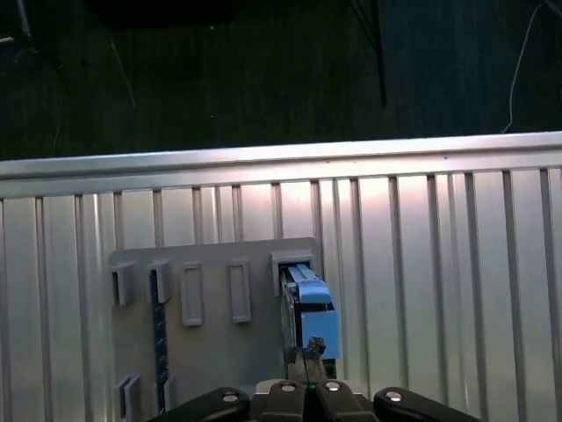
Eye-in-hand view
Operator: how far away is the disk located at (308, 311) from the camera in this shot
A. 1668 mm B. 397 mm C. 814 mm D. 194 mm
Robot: D
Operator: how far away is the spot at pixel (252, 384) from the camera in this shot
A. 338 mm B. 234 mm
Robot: A
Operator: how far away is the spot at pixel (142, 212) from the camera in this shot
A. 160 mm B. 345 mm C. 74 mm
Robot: B
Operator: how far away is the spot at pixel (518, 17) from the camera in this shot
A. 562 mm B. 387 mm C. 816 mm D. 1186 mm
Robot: D
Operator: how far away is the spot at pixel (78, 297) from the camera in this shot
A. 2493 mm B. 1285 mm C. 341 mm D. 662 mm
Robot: C
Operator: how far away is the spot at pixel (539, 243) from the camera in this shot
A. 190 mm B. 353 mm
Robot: B
